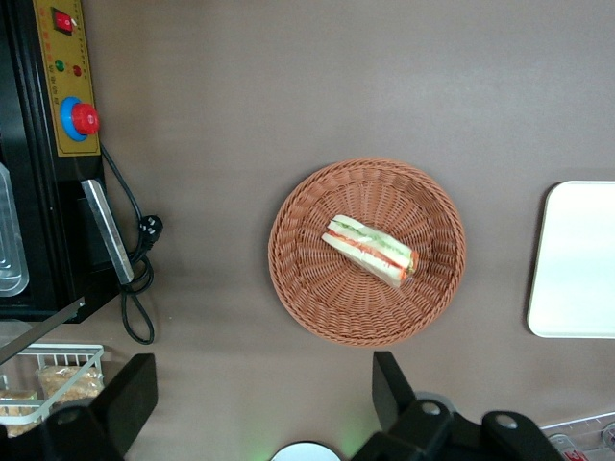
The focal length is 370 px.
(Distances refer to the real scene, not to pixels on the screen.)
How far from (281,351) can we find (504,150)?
492 millimetres

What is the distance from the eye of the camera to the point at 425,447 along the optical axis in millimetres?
86

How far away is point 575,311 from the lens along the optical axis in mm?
623

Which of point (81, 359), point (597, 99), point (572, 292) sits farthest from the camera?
point (81, 359)

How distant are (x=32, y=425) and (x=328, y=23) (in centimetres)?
69.9

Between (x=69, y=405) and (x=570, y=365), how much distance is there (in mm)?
780

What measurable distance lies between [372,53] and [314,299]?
0.386 meters

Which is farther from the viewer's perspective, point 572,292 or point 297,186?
point 572,292

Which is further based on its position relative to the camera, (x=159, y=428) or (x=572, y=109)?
(x=159, y=428)

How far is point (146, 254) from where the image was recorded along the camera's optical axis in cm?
62.0

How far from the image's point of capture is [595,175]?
57.5 cm

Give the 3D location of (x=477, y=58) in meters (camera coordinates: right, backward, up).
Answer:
(0.243, -0.539, 0.258)

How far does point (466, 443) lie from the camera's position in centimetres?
9.9

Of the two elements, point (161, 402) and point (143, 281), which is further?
point (161, 402)

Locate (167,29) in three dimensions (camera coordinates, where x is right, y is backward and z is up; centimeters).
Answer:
(-20.7, -53.9, 30.0)

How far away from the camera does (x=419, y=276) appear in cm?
60.5

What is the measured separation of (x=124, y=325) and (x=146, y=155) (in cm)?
29.3

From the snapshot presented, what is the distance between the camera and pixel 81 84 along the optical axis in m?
0.515

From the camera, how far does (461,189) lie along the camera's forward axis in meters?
0.584

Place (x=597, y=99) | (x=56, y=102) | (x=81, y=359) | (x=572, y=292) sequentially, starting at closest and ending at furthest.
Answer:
(x=56, y=102) → (x=597, y=99) → (x=572, y=292) → (x=81, y=359)

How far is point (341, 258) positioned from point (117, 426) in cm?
49.7

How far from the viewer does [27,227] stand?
473mm

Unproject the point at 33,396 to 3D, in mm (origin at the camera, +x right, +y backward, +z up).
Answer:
(-485, -650, -282)
